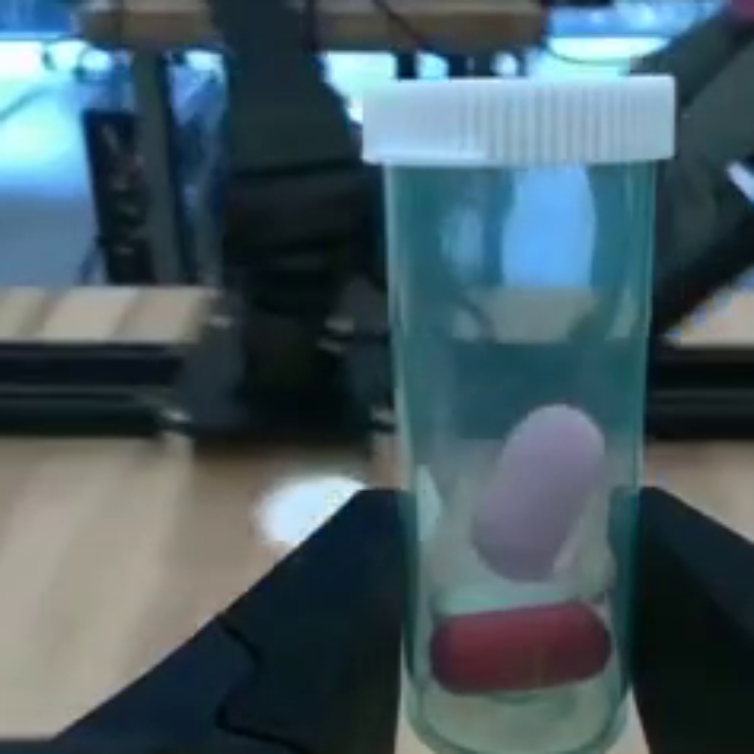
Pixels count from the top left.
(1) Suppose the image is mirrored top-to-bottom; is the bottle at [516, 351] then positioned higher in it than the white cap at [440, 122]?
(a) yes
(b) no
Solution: (a)
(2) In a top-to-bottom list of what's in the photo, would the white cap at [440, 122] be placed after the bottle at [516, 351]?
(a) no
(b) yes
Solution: (a)
